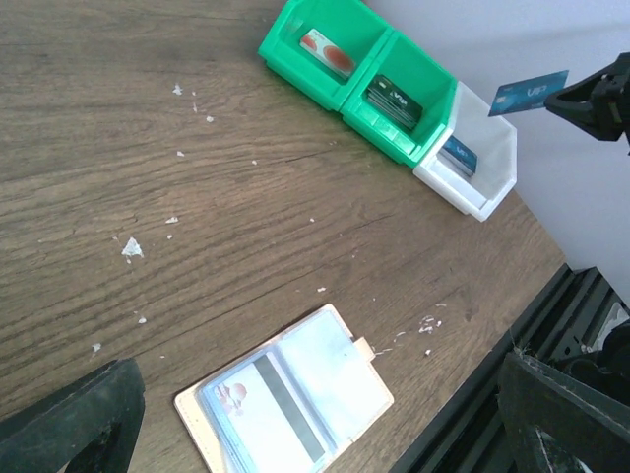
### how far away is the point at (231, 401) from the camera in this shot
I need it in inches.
Close to 10.6 inches.

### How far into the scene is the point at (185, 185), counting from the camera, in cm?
It's 35.1 centimetres away.

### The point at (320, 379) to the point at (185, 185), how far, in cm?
Around 20.7 centimetres, point to point.

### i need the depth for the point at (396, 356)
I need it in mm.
Its depth is about 372 millimetres.

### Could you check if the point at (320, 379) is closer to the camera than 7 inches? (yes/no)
no

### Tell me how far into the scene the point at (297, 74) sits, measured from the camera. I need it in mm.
I'd estimate 465 millimetres.

